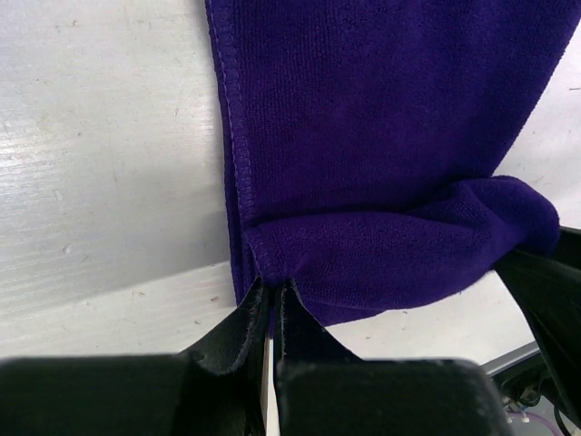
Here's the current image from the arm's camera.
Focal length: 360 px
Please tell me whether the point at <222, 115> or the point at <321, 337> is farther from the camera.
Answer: the point at <222, 115>
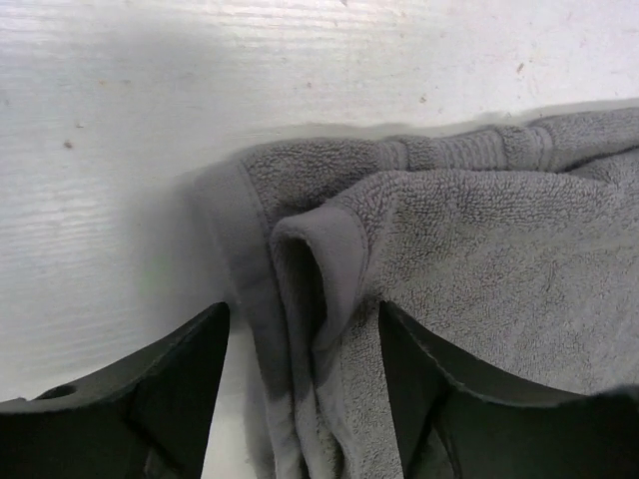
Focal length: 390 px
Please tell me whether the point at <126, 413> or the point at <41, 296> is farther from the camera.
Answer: the point at <41, 296>
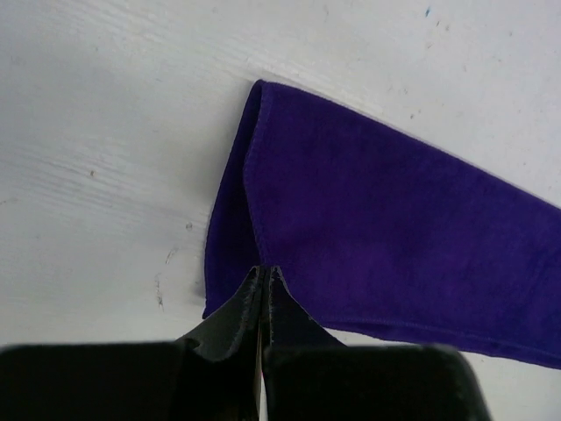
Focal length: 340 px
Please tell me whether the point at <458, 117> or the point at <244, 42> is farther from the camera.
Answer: the point at <458, 117>
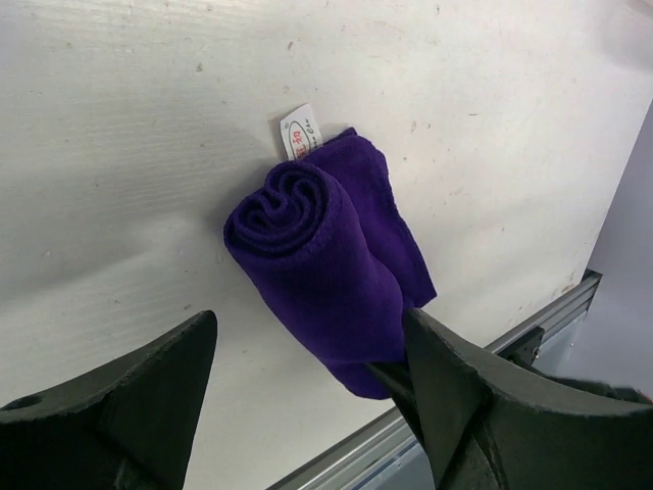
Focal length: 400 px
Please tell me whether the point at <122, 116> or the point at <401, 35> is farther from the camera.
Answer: the point at <401, 35>
